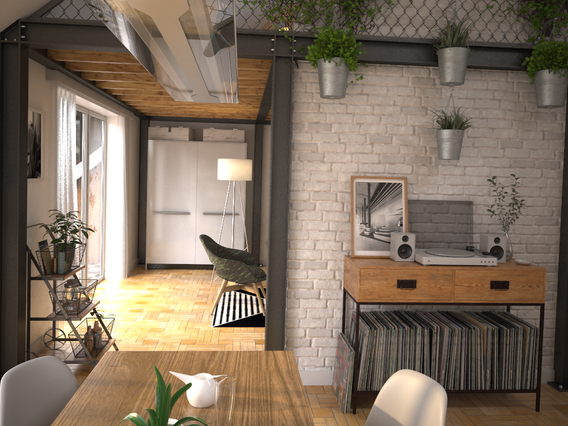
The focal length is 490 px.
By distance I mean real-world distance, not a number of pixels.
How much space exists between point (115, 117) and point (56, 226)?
2876 millimetres

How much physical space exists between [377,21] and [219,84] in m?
2.27

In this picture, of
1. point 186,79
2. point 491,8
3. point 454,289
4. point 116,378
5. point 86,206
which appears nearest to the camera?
point 186,79

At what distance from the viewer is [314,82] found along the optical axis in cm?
352

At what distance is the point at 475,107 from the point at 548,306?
161cm

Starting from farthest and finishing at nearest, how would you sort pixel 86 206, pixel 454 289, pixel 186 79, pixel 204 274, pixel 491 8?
pixel 204 274
pixel 86 206
pixel 491 8
pixel 454 289
pixel 186 79

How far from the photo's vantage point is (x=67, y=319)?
11.9 feet

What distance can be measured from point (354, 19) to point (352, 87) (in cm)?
49

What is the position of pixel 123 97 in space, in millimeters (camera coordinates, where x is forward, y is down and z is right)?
(5978, -1146, -1947)

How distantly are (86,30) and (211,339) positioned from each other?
2799 mm

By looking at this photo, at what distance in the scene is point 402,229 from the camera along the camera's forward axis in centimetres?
352

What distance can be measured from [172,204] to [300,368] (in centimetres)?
451

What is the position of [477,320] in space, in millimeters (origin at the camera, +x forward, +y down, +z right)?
(3404, 888, 1339)

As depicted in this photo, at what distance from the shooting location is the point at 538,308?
3.73 metres

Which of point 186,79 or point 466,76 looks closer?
point 186,79

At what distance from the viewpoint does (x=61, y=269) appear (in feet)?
12.2

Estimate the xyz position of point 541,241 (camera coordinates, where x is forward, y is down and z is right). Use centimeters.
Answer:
(371, 37, 194)

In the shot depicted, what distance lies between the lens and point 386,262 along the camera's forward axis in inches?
130

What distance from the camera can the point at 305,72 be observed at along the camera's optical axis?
3.51 metres

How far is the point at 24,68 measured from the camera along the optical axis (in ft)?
10.9

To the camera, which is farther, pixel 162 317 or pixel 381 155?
pixel 162 317

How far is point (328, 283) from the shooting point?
11.8 ft

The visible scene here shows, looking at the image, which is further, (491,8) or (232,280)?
(232,280)
